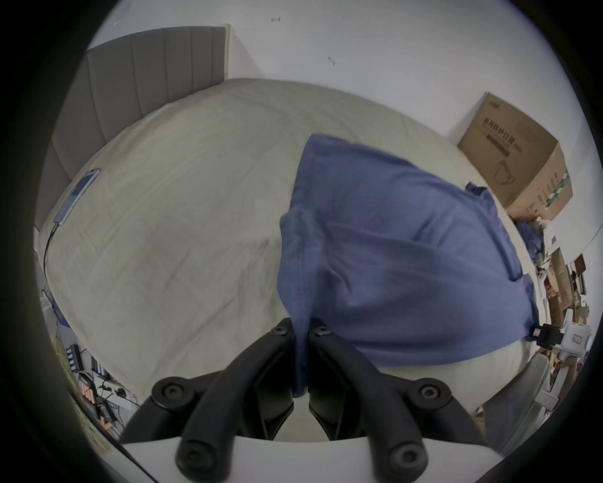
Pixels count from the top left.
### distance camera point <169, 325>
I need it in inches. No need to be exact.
4 in

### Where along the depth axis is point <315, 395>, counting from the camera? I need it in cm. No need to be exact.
7 cm

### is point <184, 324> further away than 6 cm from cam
yes

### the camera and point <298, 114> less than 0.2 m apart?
no

